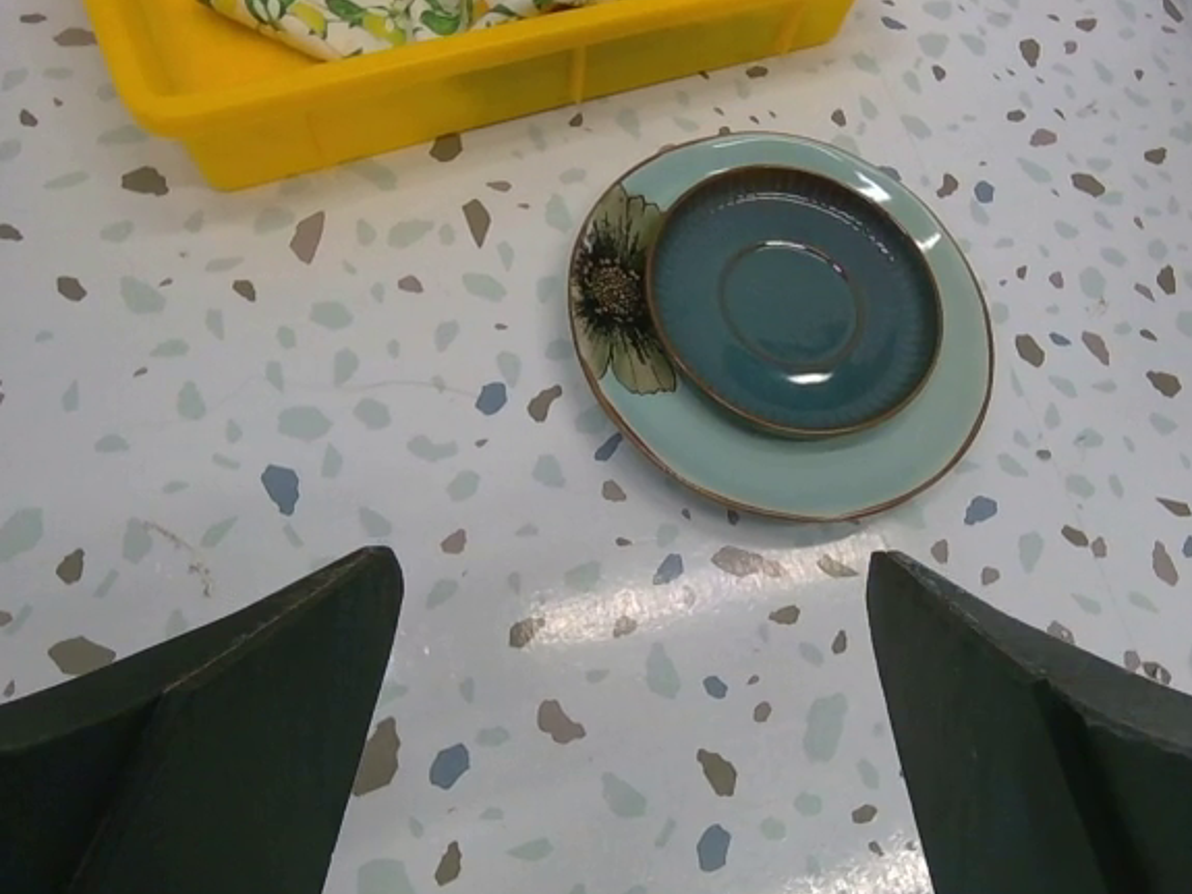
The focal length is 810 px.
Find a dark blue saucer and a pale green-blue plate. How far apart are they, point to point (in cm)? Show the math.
Dark blue saucer: pixel (795, 301), depth ~ 37.4 cm
Pale green-blue plate: pixel (869, 449), depth ~ 34.8 cm
Offset across the image ~ 7.3 cm
Depth offset = 37.4 - 34.8 = 2.6 cm
Total distance = sqrt(offset across the image**2 + depth offset**2) = sqrt(7.3**2 + 2.6**2) = 7.7 cm
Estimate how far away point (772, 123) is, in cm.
43.4
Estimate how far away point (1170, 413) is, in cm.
41.0
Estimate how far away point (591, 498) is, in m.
0.334
